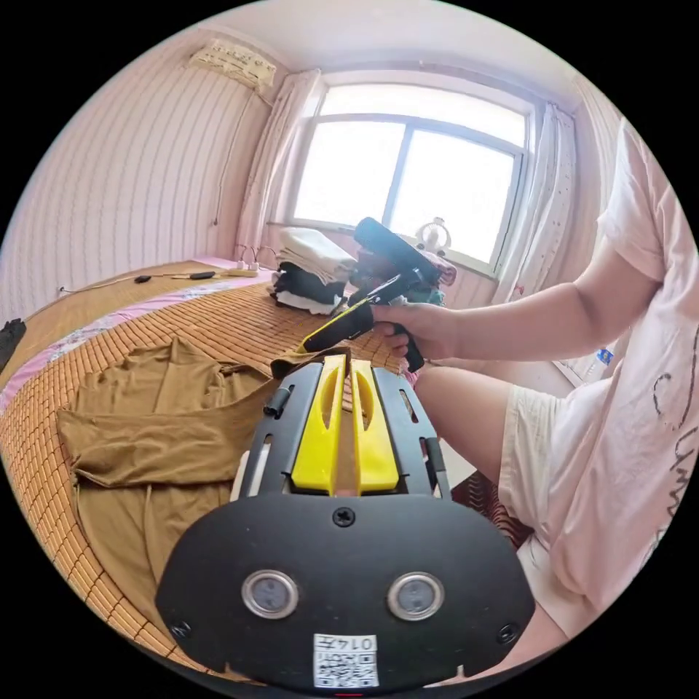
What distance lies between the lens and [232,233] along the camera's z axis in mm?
1577

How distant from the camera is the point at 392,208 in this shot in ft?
4.676

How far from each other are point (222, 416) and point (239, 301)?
1.964ft

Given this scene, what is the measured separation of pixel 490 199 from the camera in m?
1.098

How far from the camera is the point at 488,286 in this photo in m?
1.339

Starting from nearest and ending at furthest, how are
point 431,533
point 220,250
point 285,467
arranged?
1. point 431,533
2. point 285,467
3. point 220,250

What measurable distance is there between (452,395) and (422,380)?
0.403 feet

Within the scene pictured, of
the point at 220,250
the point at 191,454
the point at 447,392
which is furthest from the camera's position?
the point at 220,250

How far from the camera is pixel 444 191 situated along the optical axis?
1214 mm

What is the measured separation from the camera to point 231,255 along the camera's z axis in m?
1.705

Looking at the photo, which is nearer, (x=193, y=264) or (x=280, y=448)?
(x=280, y=448)

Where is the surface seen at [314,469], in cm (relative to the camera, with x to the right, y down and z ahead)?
(-1.3, 3.9, 6.3)

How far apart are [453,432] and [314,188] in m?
2.185

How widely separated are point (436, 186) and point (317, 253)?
140.2cm

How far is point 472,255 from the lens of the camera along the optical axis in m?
1.372

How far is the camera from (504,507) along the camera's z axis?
239 mm

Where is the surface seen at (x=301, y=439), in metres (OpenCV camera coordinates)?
(-0.020, 0.032, 0.072)

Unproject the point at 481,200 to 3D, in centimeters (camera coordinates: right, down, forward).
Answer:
(100.3, -121.8, 113.5)

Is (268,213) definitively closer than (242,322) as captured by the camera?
No

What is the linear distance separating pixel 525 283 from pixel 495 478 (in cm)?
137.2

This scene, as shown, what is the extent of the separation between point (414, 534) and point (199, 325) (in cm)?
69.0

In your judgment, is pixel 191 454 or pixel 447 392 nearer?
pixel 191 454

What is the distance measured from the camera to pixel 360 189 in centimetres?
144.6
